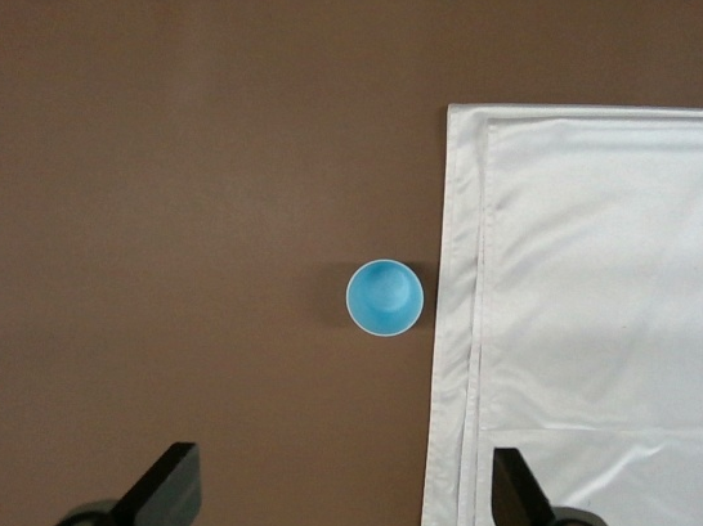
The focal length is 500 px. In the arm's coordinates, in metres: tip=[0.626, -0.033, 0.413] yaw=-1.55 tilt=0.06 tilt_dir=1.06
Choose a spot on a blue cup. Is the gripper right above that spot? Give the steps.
Blue cup: at (384, 292)
Going straight down, the gripper lands at: (388, 319)
Gap right in the picture ≈ -0.004 m
Gap up in the picture ≈ 0.028 m
Picture right, in the arm's axes = (cos(yaw), sin(yaw)) = (cos(-1.55), sin(-1.55)) = (0.021, -1.000)
Picture up, in the arm's axes = (-sin(yaw), cos(yaw)) = (1.000, 0.021)
Move = gap right × picture right + gap up × picture up = -0.004 × (0.021, -1.000) + 0.028 × (1.000, 0.021) = (0.028, 0.005) m
New position = tip + move = (0.626, -0.033) + (0.028, 0.005) = (0.654, -0.028) m
Length of the move = √(0.028² + 0.005²) = 0.028 m
Lined up (within 0.02 m)? 0.028 ≥ 0.02, so no
